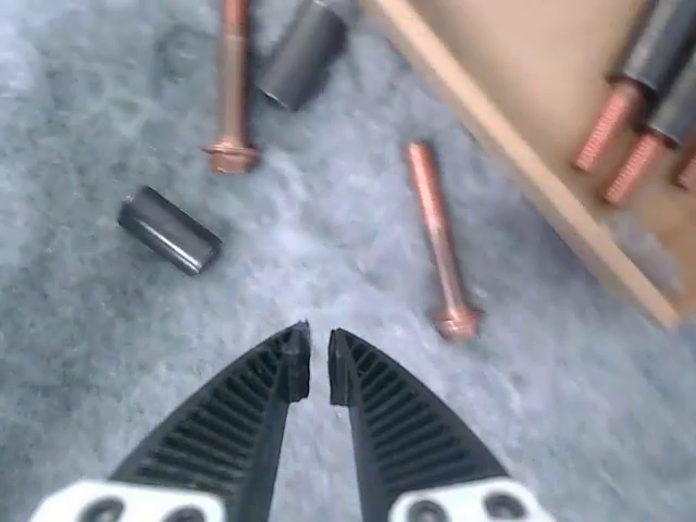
What is the direct line distance between pixel [550, 232] and the box wall located at [522, 163]?
=> 5.3 cm
Estimate the distance that separates pixel [101, 276] and pixel [519, 372].
=> 17.7 cm
Pixel [33, 498] to pixel [533, 334], how far?
=> 23.5 cm
What distance is the box wall located at [522, 163] from the camera at?
=> 15.6 cm
Checking: how far is pixel [335, 188] from my camera right now?
=> 20.1 cm
